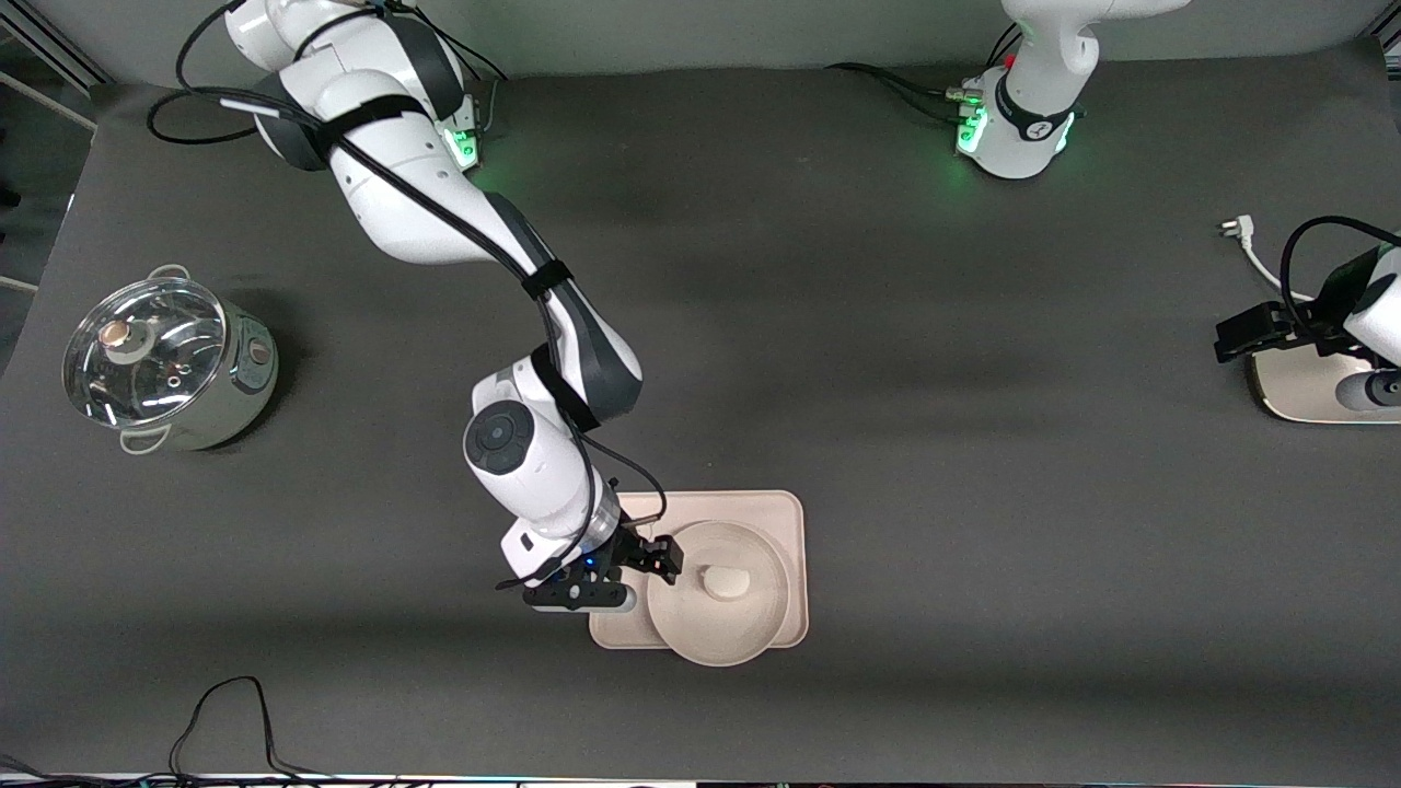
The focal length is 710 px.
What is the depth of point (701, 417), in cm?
110.4
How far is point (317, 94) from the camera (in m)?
0.655
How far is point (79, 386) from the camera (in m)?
1.033
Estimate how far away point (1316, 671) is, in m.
0.935
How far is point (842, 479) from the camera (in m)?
1.057
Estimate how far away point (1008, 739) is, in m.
0.929
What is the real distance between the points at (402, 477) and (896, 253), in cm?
86.6
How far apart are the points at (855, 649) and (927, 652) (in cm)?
9.7
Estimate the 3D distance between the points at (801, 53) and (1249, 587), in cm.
111.5
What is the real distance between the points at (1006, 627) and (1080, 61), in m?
0.799
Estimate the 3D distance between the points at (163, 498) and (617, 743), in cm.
79.2
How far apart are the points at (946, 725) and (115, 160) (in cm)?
171.0
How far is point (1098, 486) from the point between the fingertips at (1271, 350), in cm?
40.6
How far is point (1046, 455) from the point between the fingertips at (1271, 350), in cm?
40.6
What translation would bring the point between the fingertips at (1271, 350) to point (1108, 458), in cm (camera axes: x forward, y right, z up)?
37.9, 6.3, -13.4
